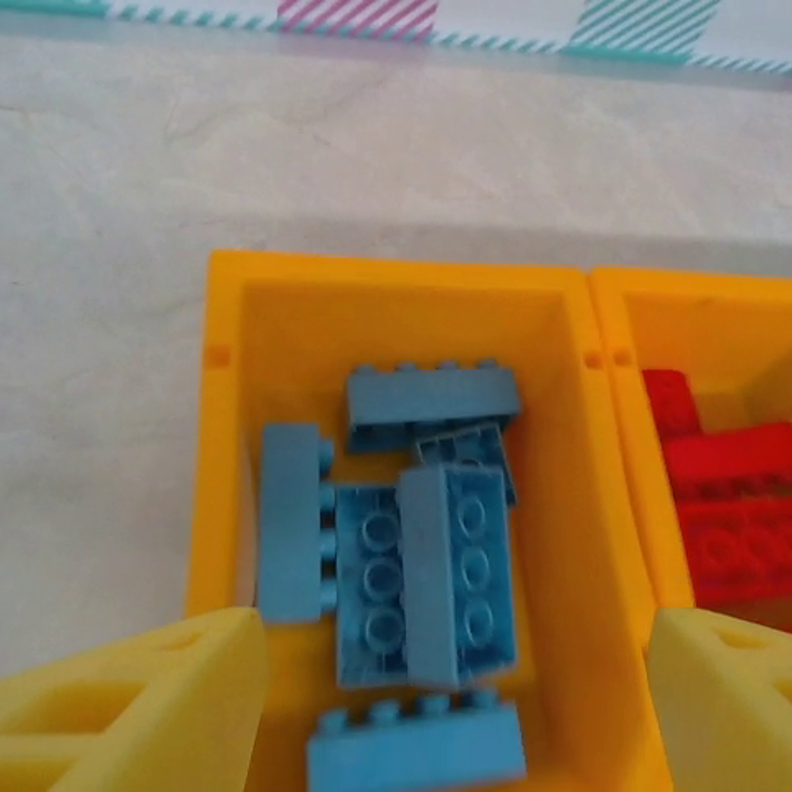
**Question:** How far forward is the small glossy blue plastic brick near (294, 545), measured from the fingertips along where the gripper points? Reply in plain English.
**Answer:** About 3.7 inches, forward only.

**Question:** How far forward is the lego near (401, 405), measured from the fingertips along where the gripper points? Reply in plain English.
**Answer:** About 5.4 inches, forward only.

**Question:** Figure out whether the lego near (401, 405) lies left or right of the hand. Reply in plain English.
**Answer:** It's left for the lego near (401, 405).

**Question:** Please check if the fingers are aligned to the small glossy blue plastic brick near (294, 545) within 1 inch.
**Answer:** no

